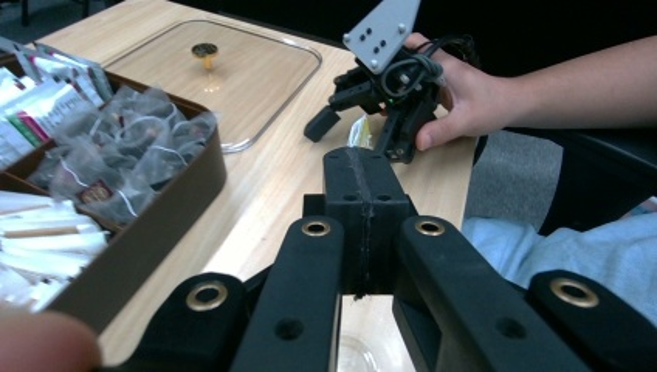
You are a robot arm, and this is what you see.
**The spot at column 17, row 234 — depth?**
8.6 in

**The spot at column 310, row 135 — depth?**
14.3 in

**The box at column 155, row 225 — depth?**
9.6 in

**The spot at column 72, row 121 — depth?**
11.0 in

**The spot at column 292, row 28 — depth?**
21.6 in

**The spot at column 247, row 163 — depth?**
13.7 in

